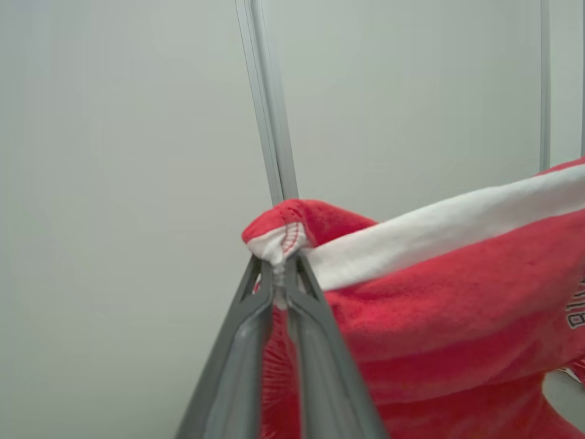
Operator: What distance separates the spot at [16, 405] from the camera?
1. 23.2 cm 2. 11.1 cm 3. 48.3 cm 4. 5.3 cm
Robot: 3.
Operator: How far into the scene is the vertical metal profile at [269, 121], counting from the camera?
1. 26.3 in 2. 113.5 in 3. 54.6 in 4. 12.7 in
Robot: 1.
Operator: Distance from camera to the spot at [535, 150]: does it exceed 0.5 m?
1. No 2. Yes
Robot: 2.
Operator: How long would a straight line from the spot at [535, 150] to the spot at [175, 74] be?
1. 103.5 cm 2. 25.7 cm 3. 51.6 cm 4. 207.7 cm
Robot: 1.
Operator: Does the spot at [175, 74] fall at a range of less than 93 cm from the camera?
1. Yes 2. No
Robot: 1.
